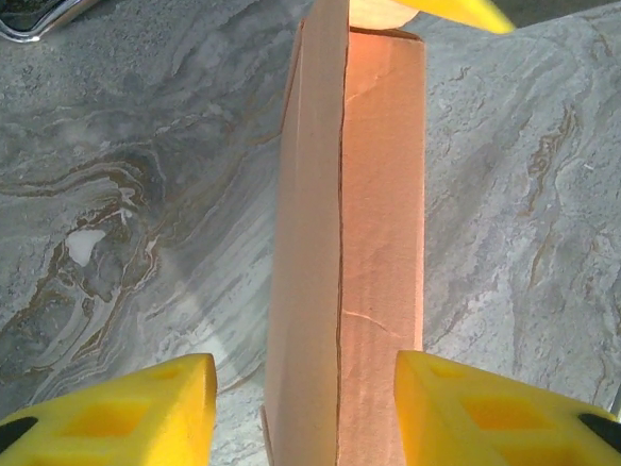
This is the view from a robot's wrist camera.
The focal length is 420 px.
The distance from the camera to the paper box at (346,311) comes out to 12.2 centimeters.
Relative to the end effector, the paper box falls on the right.
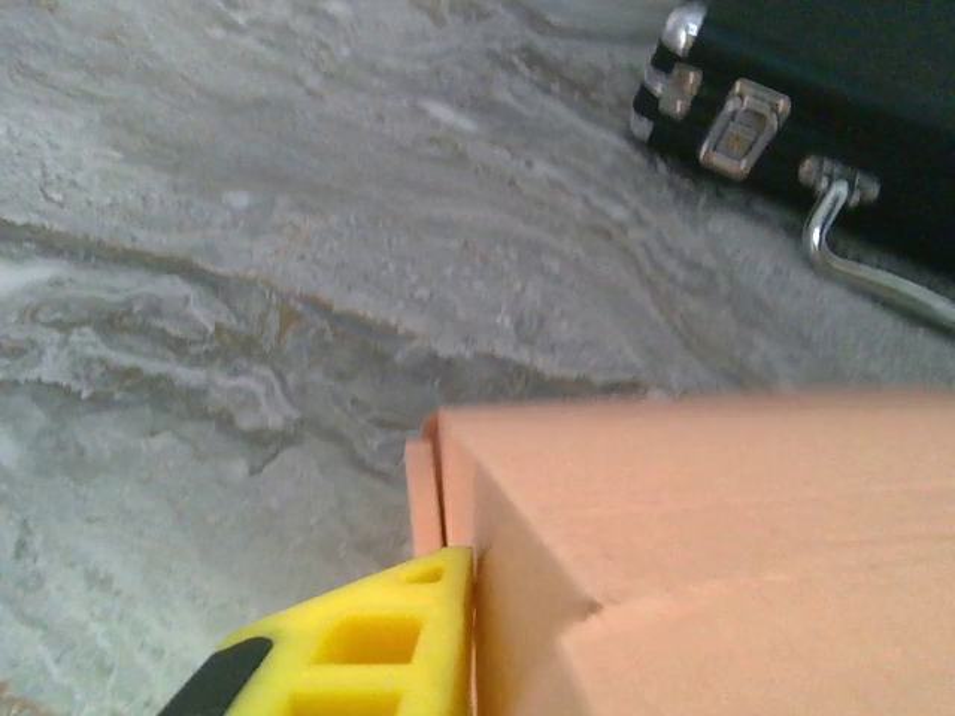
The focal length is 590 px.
The distance from the camera to the case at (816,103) comes out to 25.0 centimeters.
Relative to the end effector, the case falls on the right.
